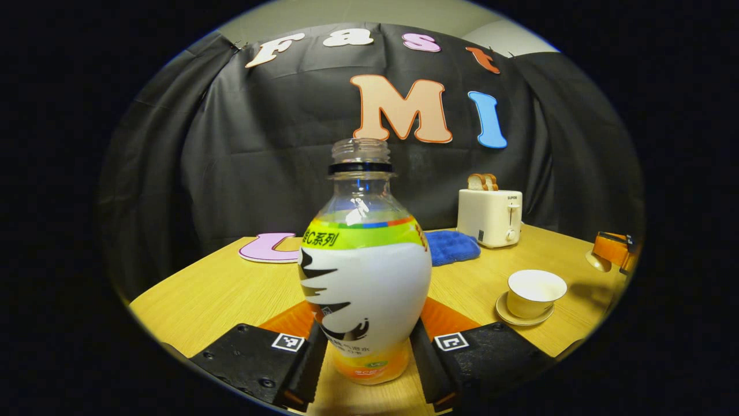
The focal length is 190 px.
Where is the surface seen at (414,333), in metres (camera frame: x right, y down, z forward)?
(0.026, 0.080, 0.084)

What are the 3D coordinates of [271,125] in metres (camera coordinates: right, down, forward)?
(-0.348, -0.347, 0.516)

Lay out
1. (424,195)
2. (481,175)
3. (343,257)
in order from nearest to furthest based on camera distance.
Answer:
(343,257) < (481,175) < (424,195)

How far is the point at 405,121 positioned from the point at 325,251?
0.606 metres

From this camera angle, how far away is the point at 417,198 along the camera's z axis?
603 mm

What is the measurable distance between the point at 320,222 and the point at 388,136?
0.554 metres

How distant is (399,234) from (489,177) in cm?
49.0

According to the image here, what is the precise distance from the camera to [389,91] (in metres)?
0.510

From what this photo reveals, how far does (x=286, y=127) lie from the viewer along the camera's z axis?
0.525m

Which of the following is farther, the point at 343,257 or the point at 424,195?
the point at 424,195

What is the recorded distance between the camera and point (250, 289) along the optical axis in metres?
0.252

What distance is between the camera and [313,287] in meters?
0.071

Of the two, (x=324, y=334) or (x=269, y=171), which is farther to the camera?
(x=269, y=171)

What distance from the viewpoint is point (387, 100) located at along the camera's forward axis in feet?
1.703

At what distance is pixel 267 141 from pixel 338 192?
619 millimetres

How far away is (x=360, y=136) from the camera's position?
54.7cm

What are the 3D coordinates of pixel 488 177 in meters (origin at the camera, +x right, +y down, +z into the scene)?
(0.324, -0.109, 0.430)

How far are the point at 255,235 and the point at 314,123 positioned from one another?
493 millimetres

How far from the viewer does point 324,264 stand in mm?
68

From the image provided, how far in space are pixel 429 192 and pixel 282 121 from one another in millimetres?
580

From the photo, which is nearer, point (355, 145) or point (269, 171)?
point (355, 145)

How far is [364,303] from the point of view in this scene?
67 millimetres

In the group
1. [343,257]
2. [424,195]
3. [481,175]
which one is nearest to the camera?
[343,257]
